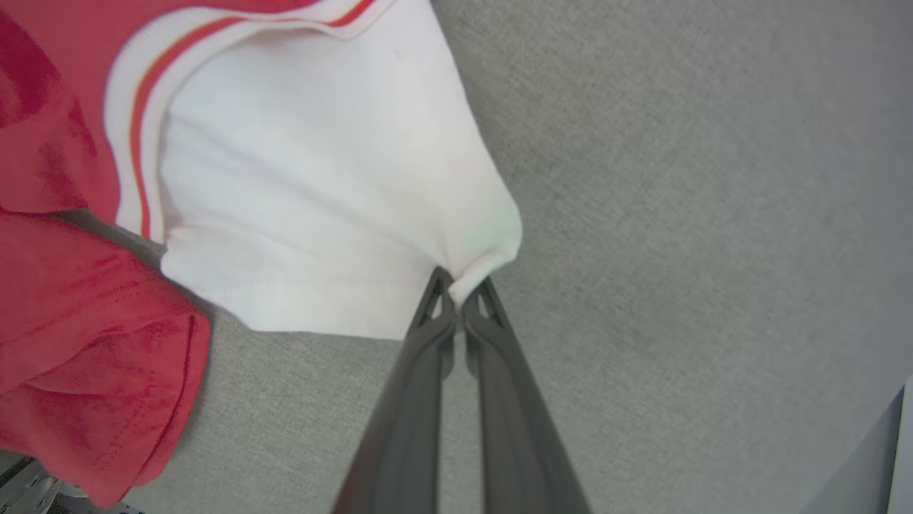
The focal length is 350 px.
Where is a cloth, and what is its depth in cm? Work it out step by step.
Pixel: (334, 191)
Endpoints: (164, 256), (474, 124)
Apparent span = sqrt((474 - 164)**2 + (256 - 124)**2) = 337 px
Physical span ~ 12.7 cm
Depth = focal length * physical span / apparent span = 350 * 12.7 / 337 = 13.2 cm
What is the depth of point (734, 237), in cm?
16.0
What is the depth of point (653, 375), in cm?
17.1
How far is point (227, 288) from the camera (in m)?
0.137
